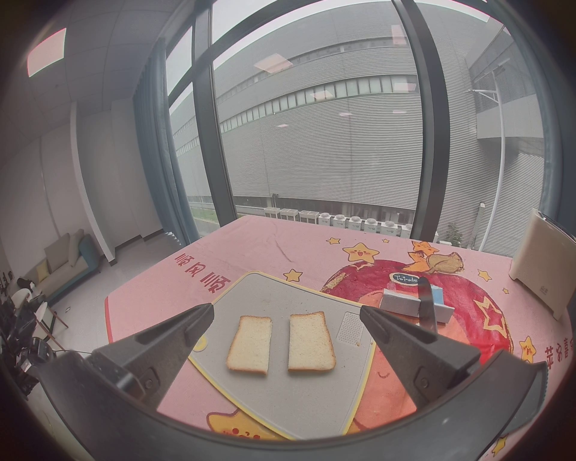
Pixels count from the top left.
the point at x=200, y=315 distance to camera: 3 in.
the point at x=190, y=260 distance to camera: 15 in.
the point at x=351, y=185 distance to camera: 30 in.
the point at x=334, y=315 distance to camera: 8 in.
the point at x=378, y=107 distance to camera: 20 in.
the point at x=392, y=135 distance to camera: 21 in.
